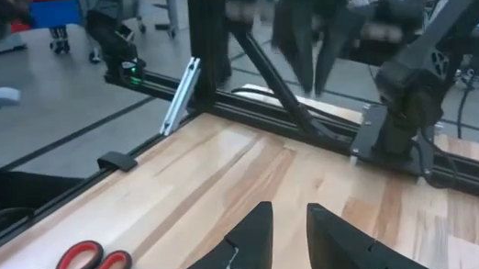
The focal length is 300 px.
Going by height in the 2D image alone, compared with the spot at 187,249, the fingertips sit higher.
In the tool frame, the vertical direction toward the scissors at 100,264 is down.
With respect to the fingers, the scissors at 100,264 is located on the left.
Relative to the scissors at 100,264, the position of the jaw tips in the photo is higher.
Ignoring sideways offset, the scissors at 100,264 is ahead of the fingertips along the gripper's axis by 15.4 cm.
